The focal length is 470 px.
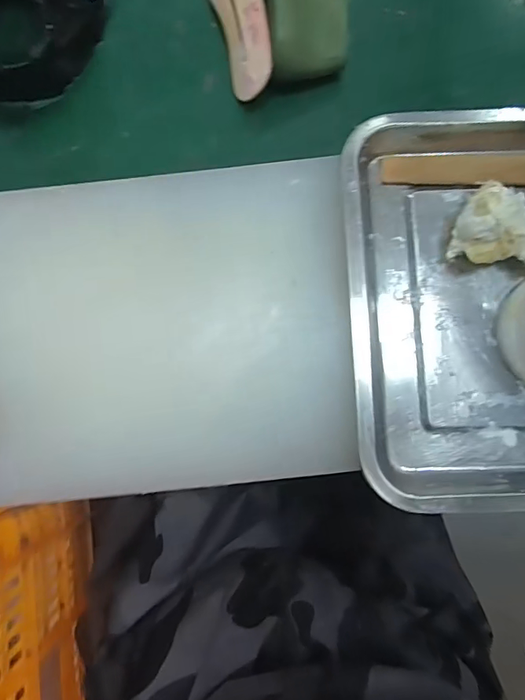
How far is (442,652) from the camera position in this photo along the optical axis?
0.396 m

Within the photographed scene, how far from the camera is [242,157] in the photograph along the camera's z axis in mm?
423

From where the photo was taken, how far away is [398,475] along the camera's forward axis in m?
0.337

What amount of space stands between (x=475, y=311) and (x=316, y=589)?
25.3 centimetres

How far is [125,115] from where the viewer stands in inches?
16.64

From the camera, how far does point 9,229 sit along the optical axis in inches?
14.38

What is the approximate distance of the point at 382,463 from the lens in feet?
1.087

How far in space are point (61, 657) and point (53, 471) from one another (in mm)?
316

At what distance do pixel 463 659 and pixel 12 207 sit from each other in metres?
0.530

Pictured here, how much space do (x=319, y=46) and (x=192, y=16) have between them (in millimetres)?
133

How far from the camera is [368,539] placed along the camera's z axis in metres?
0.453

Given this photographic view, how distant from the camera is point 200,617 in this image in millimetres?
385

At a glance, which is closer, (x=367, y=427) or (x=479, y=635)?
(x=367, y=427)

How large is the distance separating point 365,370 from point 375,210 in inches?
5.06

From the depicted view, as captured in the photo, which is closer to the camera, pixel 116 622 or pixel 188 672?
pixel 188 672

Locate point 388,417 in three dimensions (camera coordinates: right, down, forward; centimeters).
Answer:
(9.1, 4.8, 34.6)

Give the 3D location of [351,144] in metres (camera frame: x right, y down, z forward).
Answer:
(0.066, -0.156, 0.351)

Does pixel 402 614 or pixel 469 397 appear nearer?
pixel 469 397

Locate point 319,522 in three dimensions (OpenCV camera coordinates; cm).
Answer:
(5.6, 17.1, 47.5)

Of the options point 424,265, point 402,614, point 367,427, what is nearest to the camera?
point 367,427

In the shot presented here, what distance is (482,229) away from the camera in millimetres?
329

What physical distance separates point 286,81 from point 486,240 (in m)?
0.230

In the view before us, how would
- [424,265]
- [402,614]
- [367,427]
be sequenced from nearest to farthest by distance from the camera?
[367,427] → [424,265] → [402,614]
